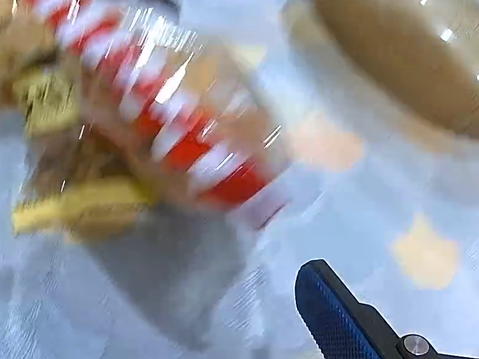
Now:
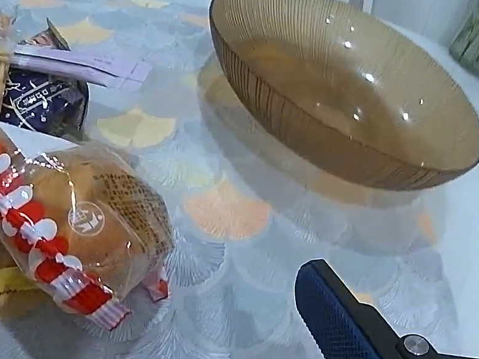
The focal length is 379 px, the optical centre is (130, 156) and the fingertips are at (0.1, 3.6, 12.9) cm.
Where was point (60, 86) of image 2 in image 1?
[152, 1]
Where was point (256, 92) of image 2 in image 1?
[348, 26]
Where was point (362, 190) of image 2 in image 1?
[445, 139]
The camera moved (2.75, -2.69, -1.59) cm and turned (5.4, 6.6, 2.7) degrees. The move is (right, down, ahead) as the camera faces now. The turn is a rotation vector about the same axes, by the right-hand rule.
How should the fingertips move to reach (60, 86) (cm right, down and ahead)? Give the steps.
In image 1: (152, 1)
Lens distortion: too large to triangulate
Depth by eye ≈ 23.3 cm
Right of the camera = (x - centre x) · depth / focal length = (60 - 130) · 23.3 / 379 = -4.3 cm
Down from the camera = (y - centre y) · depth / focal length = (86 - 156) · 23.3 / 379 = -4.3 cm
Offset = (right, down, depth) - fingertips = (-4.3, -4.3, 23.3) - (0.1, 3.6, 12.9) = (-4.4, -7.9, 10.4) cm
Between the fingers? no
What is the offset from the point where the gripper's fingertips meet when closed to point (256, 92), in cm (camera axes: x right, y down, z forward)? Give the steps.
In image 1: (348, 26)
Lens distortion: too large to triangulate
Depth by eye ≈ 21.9 cm
Right of the camera ≈ 7.7 cm
Down from the camera ≈ -3.9 cm
Offset = (right, down, depth) - fingertips = (7.7, -3.9, 21.9) - (0.1, 3.6, 12.9) = (7.6, -7.5, 9.0) cm
Between the fingers? no
